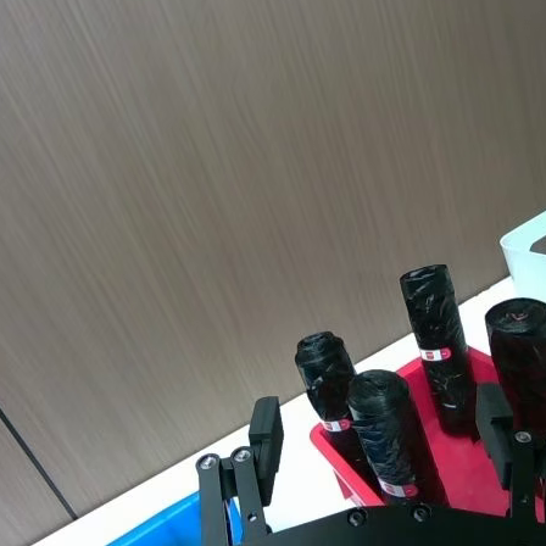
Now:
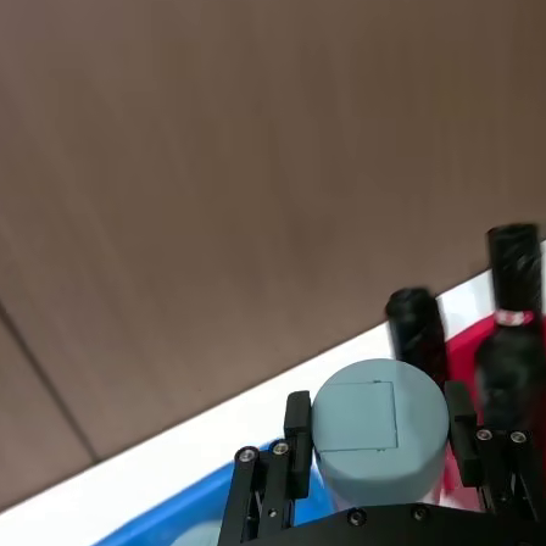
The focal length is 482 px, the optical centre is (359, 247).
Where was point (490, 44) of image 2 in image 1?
[418, 105]
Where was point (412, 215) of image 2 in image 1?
[363, 265]
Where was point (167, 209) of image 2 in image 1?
[125, 279]
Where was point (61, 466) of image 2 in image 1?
[41, 524]
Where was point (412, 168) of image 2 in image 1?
[357, 223]
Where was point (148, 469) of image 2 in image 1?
[118, 522]
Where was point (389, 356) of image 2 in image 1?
hidden
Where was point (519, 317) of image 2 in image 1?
[438, 353]
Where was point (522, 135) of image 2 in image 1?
[466, 182]
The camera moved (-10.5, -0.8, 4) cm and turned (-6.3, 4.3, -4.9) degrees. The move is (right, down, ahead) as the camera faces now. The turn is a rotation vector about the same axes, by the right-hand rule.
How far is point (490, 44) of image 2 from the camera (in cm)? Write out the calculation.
Same point in image 1: (418, 105)
Lens distortion: small
With the camera's turn undone = (418, 105) rotated by (6.3, -4.3, 4.9) degrees = (398, 51)
Parallax in x = 398 - 490 = -92 px
Pixels from centre = 398 - 359 = 39 px
Depth = (focal length * move right - pixels from centre * move ahead) / parallax = (482 * (-10.5) - 39 * 4) / (-92) = (-5061 - 156) / (-92) = -5217 / (-92) = 56.7 cm
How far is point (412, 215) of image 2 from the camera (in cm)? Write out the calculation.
Same point in image 1: (363, 265)
Lens distortion: small
With the camera's turn undone = (363, 265) rotated by (6.3, -4.3, 4.9) degrees = (327, 211)
Parallax in x = 327 - 412 = -85 px
Pixels from centre = 327 - 359 = -32 px
Depth = (focal length * move right - pixels from centre * move ahead) / parallax = (482 * (-10.5) - (-32) * 4) / (-85) = (-5061 - (-128)) / (-85) = -4933 / (-85) = 58.0 cm
